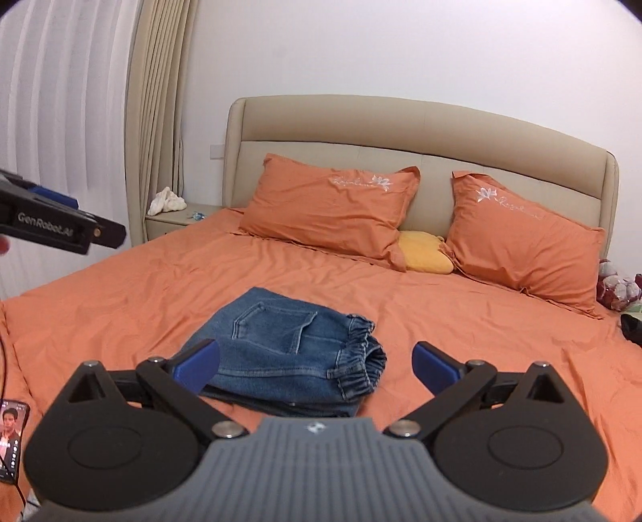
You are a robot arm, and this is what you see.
Measured in 3D, the distance from the spot at pixel x=281, y=272 to the spot at pixel x=225, y=68 is 1.350 m.
Measured in 3D, the distance from the spot at pixel x=339, y=15 to the spot at pixel x=441, y=43 is 0.504 m.
Measured in 3D, the distance from the spot at pixel x=112, y=291 to the spot at pixel x=334, y=137 is 1.046 m.
